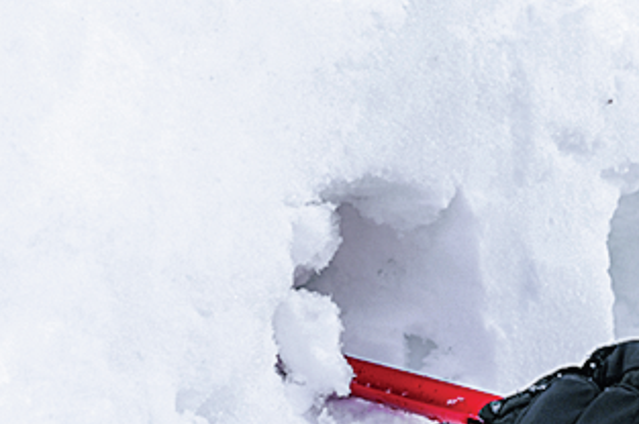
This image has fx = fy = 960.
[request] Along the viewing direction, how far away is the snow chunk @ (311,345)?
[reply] 65.6 cm.
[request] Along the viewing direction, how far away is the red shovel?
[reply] 66.3 cm.
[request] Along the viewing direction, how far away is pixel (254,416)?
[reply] 63.0 cm.
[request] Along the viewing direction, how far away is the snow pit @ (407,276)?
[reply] 73.9 cm.
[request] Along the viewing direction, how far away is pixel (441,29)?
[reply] 69.0 cm.
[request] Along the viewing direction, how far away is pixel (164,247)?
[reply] 63.7 cm.
